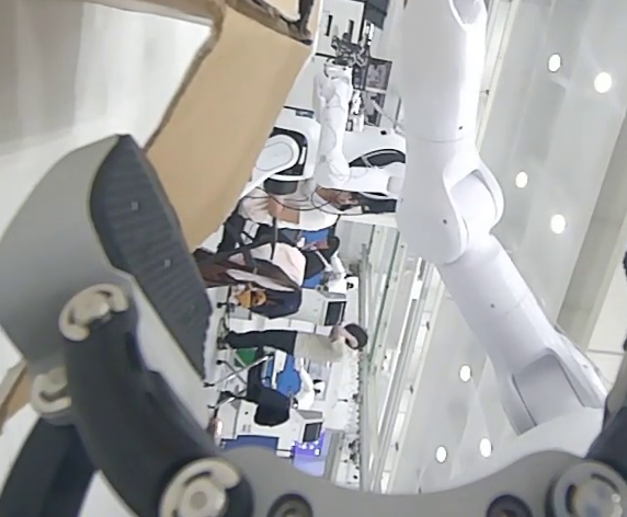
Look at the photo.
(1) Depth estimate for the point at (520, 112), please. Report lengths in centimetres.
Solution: 585.3 centimetres.
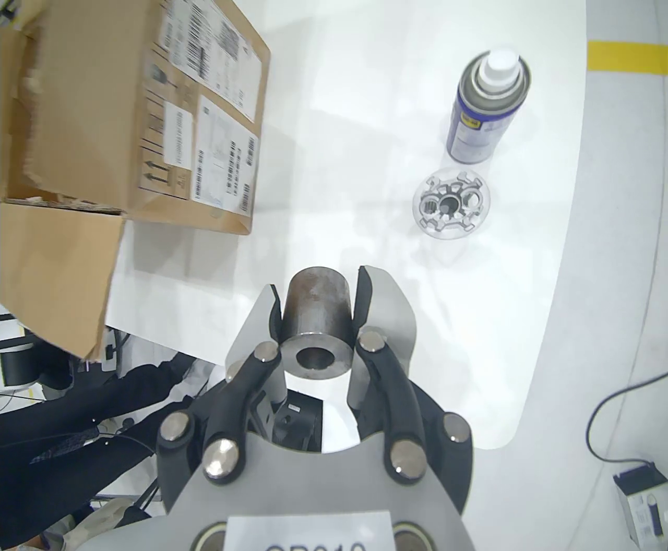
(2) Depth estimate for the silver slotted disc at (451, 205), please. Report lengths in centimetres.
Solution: 20.9 centimetres.
